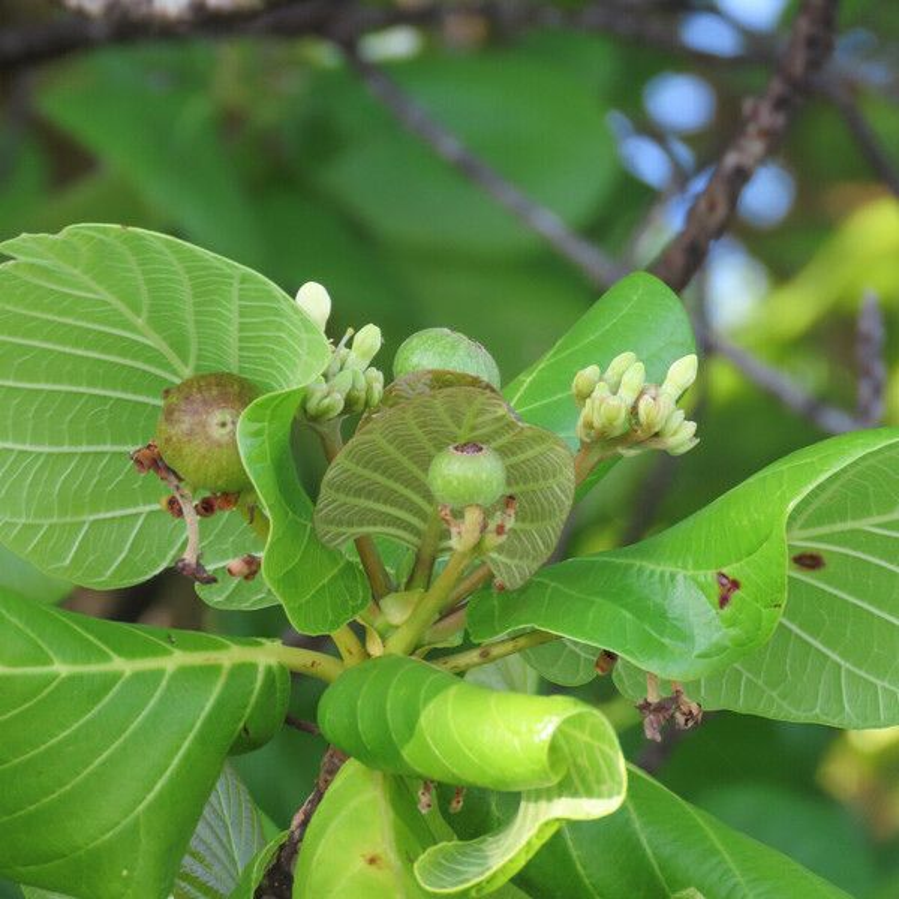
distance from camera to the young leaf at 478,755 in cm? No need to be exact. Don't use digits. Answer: forty-eight centimetres
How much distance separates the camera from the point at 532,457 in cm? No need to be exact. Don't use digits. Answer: fifty-three centimetres
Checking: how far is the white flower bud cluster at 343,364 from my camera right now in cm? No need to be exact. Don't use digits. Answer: fifty-six centimetres
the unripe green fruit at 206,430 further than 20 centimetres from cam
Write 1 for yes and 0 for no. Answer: 1
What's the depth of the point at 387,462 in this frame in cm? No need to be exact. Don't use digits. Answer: fifty-three centimetres
